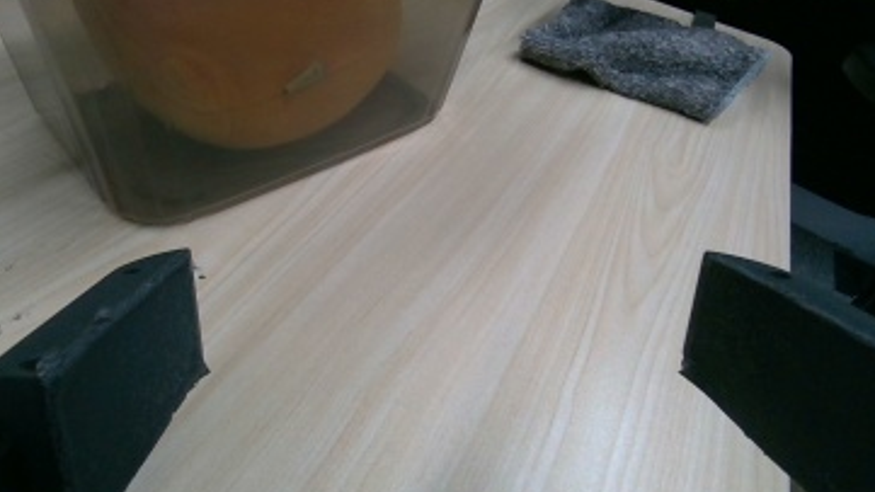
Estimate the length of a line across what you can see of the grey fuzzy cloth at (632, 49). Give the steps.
Physical size ≈ 15.1 cm
Edges: (543, 20), (741, 86)
Size in pixels = sqrt((741 - 543)^2 + (86 - 20)^2) = 209 px
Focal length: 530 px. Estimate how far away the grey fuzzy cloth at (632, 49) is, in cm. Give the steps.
Depth = focal length * physical size / size in pixels = 530 * 15.1 / 209 = 38.3 cm
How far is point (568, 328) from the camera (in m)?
0.224
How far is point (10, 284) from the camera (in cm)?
19.8
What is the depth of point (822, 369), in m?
0.063
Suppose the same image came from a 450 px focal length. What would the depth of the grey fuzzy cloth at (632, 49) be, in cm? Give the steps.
Depth = focal length * physical size / size in pixels = 450 * 15.1 / 209 = 32.5 cm
